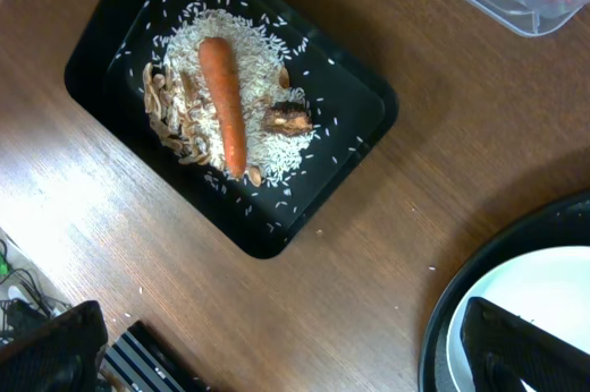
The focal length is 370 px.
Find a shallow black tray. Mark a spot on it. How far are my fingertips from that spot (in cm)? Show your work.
Where the fingertips would meet: pixel (283, 319), depth ≈ 9.5 cm
Shallow black tray: pixel (116, 48), depth ≈ 37.0 cm
Ahead = object depth - fingertip depth = 37.0 - 9.5 = 27.5 cm
Right of the fingertips ≈ -17.2 cm
Down from the fingertips ≈ -17.7 cm
Straight-line distance = sqrt(ahead^2 + right^2 + down^2) = sqrt(27.5^2 + (-17.2)^2 + (-17.7)^2) = 37.0 cm
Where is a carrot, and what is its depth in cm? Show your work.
Pixel: (216, 56)
Edges: (211, 37), (245, 167)
Span in the image = sqrt((245 - 211)^2 + (167 - 37)^2) = 134 px
True span ≈ 11.7 cm
Depth = focal length * true span / span in the image = 370 * 11.7 / 134 = 32.3 cm
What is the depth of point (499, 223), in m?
0.314
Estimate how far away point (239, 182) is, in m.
0.363
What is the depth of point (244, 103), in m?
0.337
